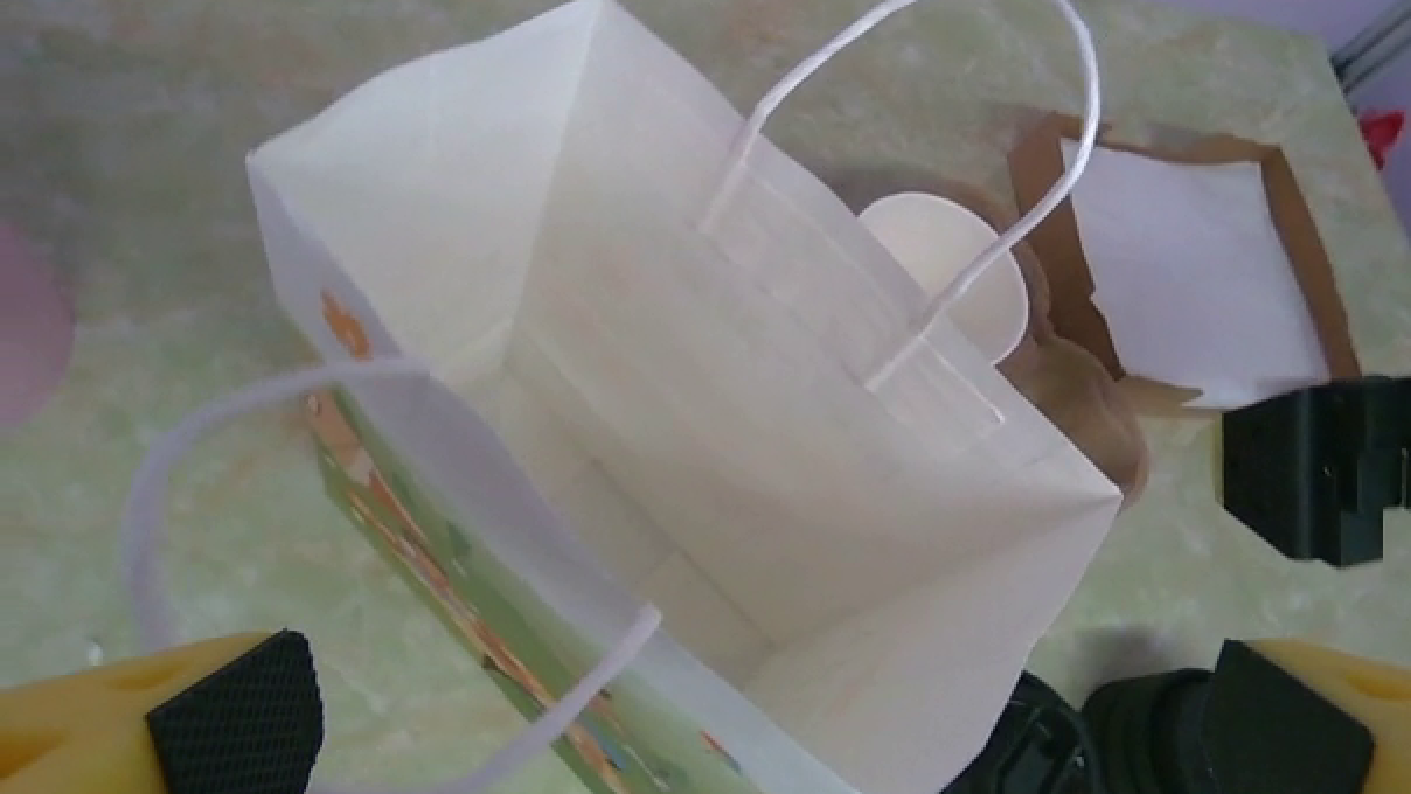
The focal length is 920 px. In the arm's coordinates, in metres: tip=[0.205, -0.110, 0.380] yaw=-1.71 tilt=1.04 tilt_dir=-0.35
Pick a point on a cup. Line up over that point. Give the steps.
Cup: pixel (930, 234)
Going straight down, the gripper lands at: (484, 773)
Error right in the picture ~ 0.157 m
Error up in the picture ~ 0.225 m
Picture right, in the arm's axes = (cos(yaw), sin(yaw)) = (cos(-1.71), sin(-1.71)) = (-0.139, -0.990)
Picture up, in the arm's axes = (-sin(yaw), cos(yaw)) = (0.990, -0.139)
Move = error right * picture right + error up * picture up = 0.157 * (-0.139, -0.990) + 0.225 * (0.990, -0.139) = (0.201, -0.187) m
New position = tip + move = (0.205, -0.110) + (0.201, -0.187) = (0.406, -0.297) m
Length of the move = sqrt(0.201**2 + (-0.187)**2) = 0.275 m
Lined up to begin with (within 0.02 m)? 0.275 >= 0.02, so no
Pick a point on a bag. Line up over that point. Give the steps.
Bag: pixel (650, 384)
Going straight down, the gripper lands at: (484, 773)
Error right in the picture ~ 0.041 m
Error up in the picture ~ 0.150 m
Picture right, in the arm's axes = (cos(yaw), sin(yaw)) = (cos(-1.71), sin(-1.71)) = (-0.139, -0.990)
Picture up, in the arm's axes = (-sin(yaw), cos(yaw)) = (0.990, -0.139)
Move = error right * picture right + error up * picture up = 0.041 * (-0.139, -0.990) + 0.150 * (0.990, -0.139) = (0.143, -0.061) m
New position = tip + move = (0.205, -0.110) + (0.143, -0.061) = (0.348, -0.171) m
Length of the move = sqrt(0.143**2 + (-0.061)**2) = 0.155 m
Lined up to begin with (within 0.02 m)? 0.155 >= 0.02, so no
